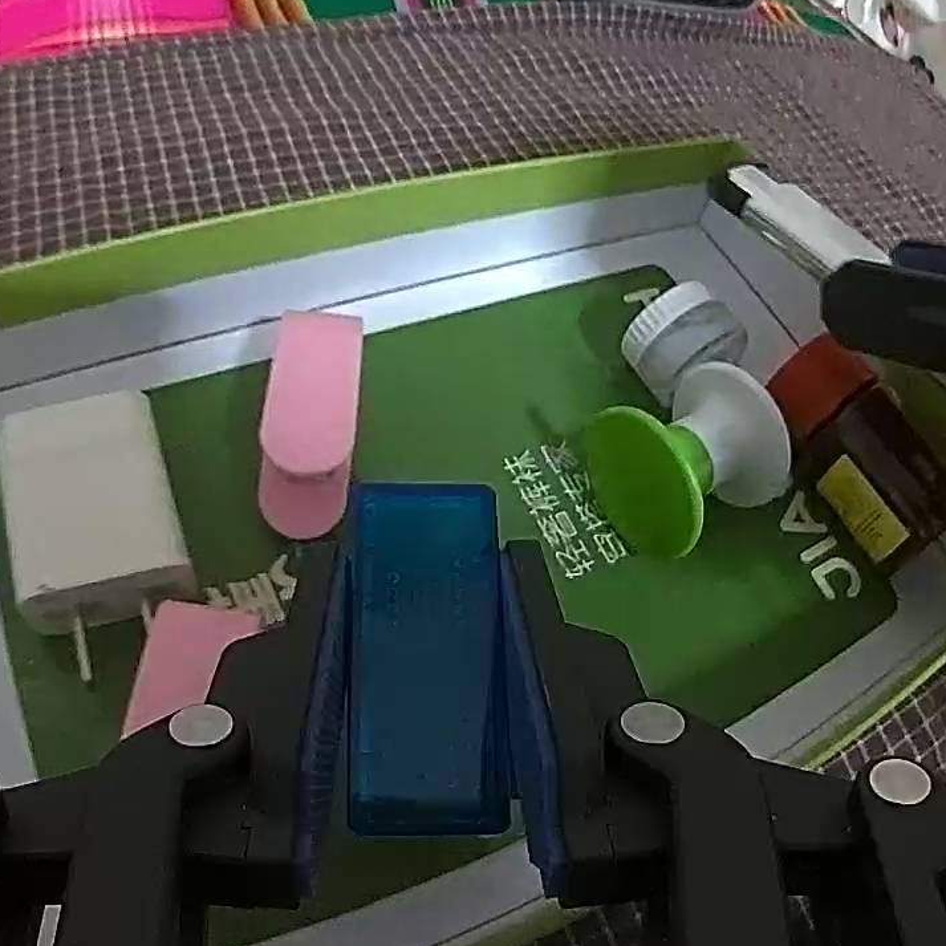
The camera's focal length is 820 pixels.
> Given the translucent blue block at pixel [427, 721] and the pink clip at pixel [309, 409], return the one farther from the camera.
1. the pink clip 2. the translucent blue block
1. the pink clip
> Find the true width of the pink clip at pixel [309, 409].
1.8 cm.
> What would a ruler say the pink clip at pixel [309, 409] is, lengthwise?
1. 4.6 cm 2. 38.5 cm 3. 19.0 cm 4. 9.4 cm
1. 4.6 cm
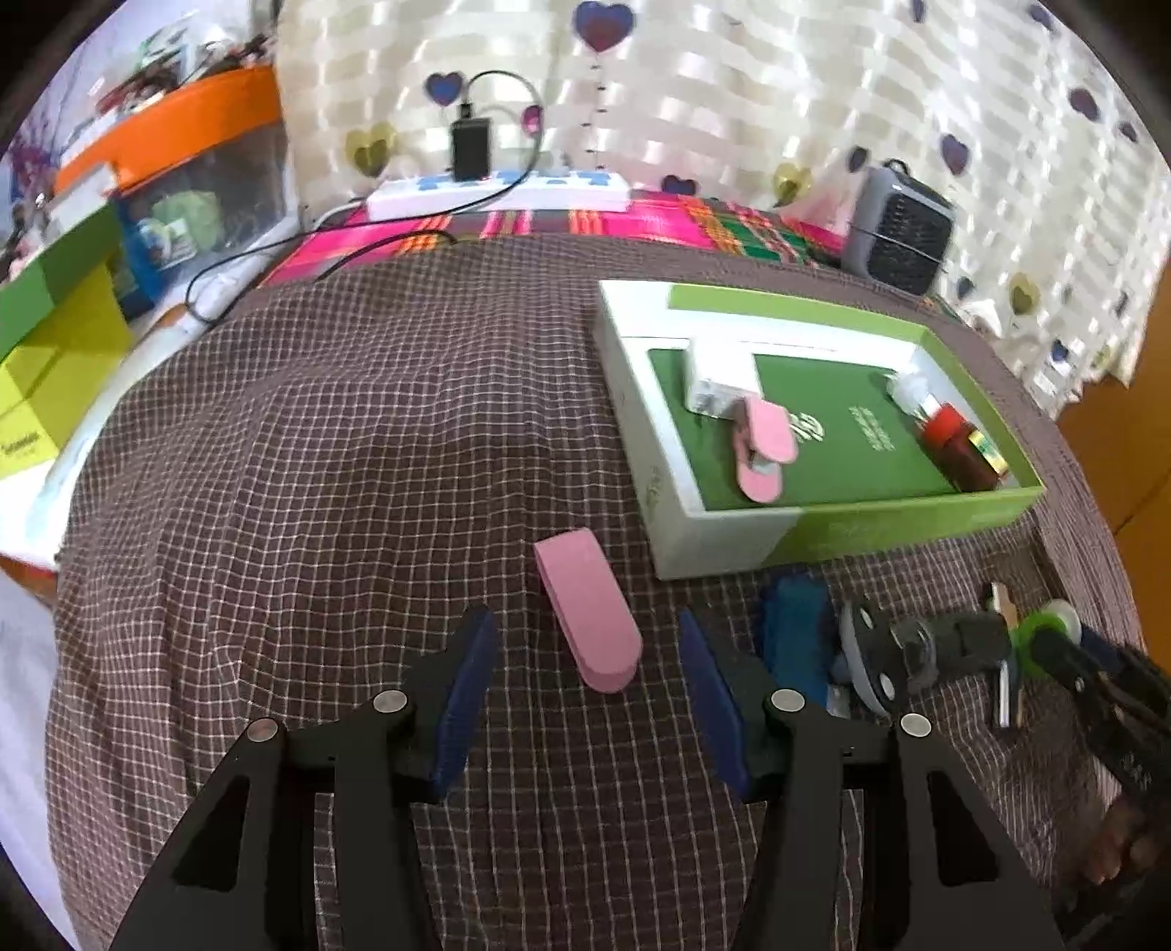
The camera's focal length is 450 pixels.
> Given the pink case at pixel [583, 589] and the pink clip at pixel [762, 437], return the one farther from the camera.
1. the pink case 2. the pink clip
2. the pink clip
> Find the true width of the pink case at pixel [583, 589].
2.0 cm.
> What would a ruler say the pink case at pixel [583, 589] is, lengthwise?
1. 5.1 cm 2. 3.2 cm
1. 5.1 cm
